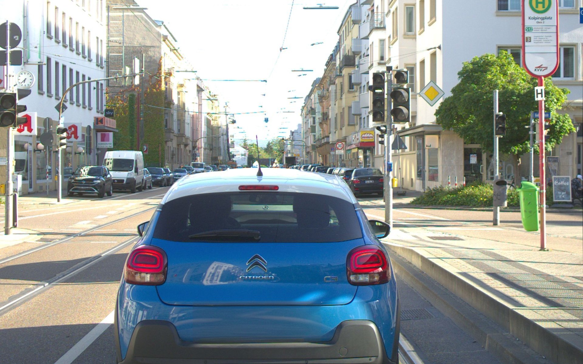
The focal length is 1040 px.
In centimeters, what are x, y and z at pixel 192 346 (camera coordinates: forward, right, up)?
(582, -54, -94)

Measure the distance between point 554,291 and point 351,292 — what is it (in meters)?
4.64

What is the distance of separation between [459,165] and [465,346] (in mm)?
39931

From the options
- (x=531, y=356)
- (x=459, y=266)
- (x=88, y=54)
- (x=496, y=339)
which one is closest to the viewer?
(x=531, y=356)

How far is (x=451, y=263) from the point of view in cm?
1268

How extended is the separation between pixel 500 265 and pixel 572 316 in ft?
14.6

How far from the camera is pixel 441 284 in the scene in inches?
481

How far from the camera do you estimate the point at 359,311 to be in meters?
5.84

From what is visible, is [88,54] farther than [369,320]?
Yes

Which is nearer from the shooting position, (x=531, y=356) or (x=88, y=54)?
(x=531, y=356)

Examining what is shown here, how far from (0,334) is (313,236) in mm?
4480

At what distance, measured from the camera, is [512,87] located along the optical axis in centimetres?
3810

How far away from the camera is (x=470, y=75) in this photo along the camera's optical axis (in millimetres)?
40460

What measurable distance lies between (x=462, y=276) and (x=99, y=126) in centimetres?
5026

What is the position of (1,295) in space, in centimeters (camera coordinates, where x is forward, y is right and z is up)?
(1225, -340, -137)

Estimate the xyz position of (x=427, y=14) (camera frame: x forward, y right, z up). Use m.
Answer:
(55.75, 7.39, 8.71)

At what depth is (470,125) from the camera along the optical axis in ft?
135

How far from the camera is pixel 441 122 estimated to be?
4715cm

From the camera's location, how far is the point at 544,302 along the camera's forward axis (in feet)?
29.8

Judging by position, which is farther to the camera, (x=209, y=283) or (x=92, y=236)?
(x=92, y=236)

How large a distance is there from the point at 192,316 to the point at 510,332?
12.2 feet

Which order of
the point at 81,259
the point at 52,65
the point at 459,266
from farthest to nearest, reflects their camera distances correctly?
1. the point at 52,65
2. the point at 81,259
3. the point at 459,266

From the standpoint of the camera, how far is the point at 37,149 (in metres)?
51.8
